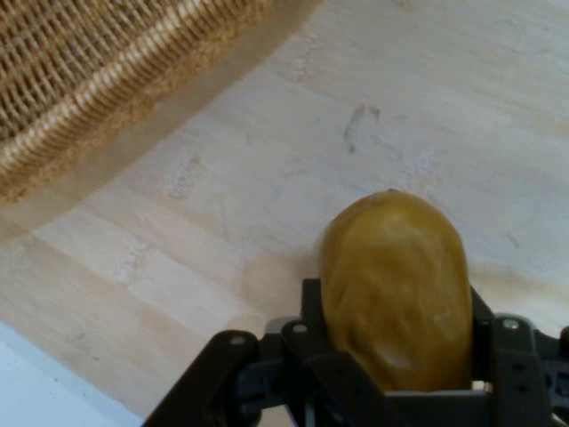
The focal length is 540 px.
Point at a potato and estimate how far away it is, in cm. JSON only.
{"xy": [397, 304], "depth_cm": 14.4}
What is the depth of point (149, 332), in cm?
23.7
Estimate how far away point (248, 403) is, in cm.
12.9
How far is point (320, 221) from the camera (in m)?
0.225
